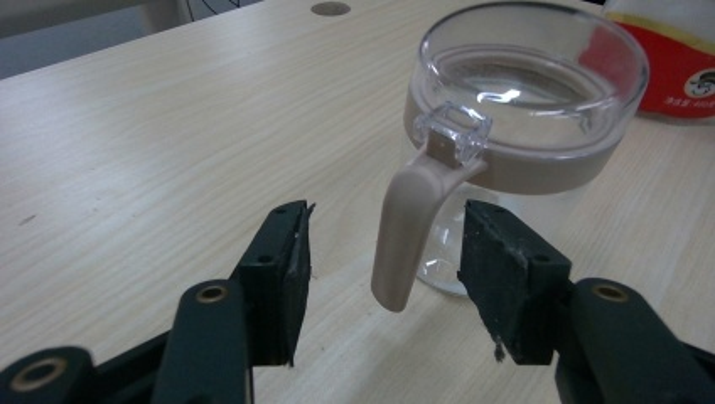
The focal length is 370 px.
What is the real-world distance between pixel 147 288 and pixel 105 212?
0.066 meters

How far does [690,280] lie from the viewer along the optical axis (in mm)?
189

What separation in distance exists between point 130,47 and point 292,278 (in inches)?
15.78

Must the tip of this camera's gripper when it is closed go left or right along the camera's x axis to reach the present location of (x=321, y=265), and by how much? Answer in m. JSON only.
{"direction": "left", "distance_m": 0.029}

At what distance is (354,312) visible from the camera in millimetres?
177

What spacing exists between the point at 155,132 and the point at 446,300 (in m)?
0.237

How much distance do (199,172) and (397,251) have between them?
18.2 cm

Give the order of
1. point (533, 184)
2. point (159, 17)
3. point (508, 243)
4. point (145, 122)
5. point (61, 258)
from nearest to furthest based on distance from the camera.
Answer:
point (508, 243) → point (533, 184) → point (61, 258) → point (145, 122) → point (159, 17)

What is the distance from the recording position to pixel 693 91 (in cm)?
25.9

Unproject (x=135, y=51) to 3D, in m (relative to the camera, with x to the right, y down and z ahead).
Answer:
(-0.223, -0.152, 0.365)

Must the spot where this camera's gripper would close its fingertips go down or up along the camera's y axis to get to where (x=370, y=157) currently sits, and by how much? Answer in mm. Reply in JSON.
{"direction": "up", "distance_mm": 39}

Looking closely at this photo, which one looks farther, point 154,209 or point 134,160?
point 134,160

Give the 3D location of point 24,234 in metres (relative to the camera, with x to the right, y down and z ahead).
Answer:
(-0.185, 0.018, 0.201)

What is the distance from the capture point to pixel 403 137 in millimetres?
271

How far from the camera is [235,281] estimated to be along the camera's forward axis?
7.3 cm

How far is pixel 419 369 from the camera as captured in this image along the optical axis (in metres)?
0.159

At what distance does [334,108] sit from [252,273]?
0.242 metres

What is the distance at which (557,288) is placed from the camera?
73 mm

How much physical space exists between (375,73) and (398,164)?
0.129 metres

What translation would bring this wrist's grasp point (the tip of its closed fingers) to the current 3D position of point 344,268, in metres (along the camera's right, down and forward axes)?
(-0.016, 0.028, 0.080)

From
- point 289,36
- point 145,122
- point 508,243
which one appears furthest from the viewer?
point 289,36

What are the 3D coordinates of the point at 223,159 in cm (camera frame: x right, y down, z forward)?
(-9.2, -3.0, 25.2)

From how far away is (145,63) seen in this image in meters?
0.346

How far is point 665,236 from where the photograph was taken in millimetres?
209

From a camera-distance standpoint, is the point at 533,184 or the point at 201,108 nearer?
the point at 533,184

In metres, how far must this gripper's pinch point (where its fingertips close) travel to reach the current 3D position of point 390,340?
0.078

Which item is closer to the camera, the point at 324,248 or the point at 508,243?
the point at 508,243
